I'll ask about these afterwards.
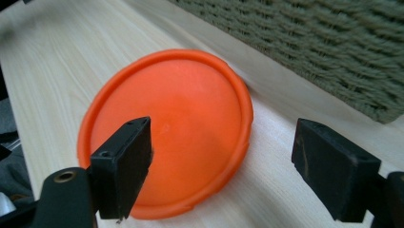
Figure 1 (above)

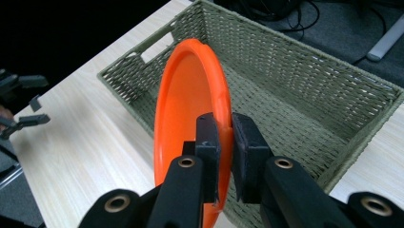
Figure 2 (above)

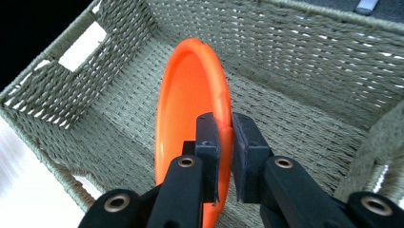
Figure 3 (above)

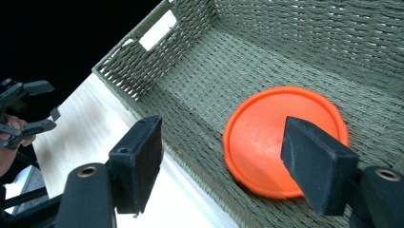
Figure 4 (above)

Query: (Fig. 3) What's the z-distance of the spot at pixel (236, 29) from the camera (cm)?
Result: 27.1 centimetres.
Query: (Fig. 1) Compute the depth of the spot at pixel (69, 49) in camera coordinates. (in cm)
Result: 29.7 centimetres.
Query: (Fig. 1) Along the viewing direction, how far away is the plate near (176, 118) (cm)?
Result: 18.7 centimetres.
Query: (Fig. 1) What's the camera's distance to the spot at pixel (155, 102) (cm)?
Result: 19.9 centimetres.
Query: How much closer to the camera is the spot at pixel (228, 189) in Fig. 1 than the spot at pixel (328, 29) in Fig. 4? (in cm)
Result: 12.3 centimetres.
